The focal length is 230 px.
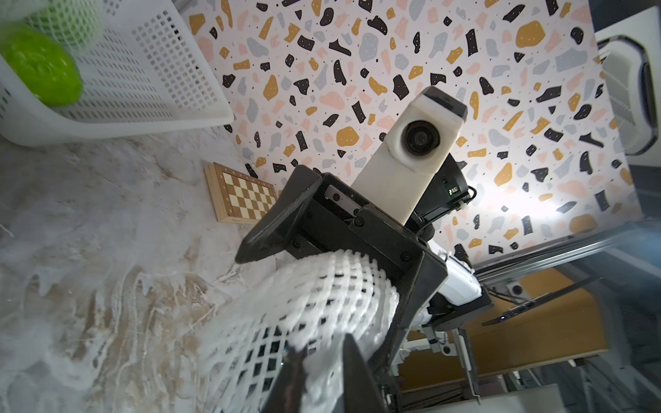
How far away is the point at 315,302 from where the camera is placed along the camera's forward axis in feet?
0.329

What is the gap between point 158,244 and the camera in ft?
1.153

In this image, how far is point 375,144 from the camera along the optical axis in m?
0.674

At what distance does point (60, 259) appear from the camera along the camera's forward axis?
0.248 metres

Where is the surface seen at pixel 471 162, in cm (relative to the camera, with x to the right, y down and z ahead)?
(41.1, -14.0, 66.0)

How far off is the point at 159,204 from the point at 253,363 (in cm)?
38.7

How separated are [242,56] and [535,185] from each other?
88.3 centimetres

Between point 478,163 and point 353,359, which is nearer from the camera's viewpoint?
point 353,359

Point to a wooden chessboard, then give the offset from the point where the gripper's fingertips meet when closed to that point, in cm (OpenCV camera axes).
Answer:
(247, 194), offset (-19.4, -9.6, 47.0)

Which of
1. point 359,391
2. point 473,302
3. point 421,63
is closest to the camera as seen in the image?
point 359,391

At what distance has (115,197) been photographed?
0.320 m

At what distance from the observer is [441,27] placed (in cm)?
58.1

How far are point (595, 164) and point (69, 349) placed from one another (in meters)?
1.076

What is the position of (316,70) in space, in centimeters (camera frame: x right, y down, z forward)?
(-2.9, -37.0, 63.3)

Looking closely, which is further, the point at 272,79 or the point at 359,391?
the point at 272,79

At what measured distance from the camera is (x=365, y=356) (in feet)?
0.334

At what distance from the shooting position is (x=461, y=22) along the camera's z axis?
1.887 feet

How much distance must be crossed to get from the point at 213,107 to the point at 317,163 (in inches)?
12.24
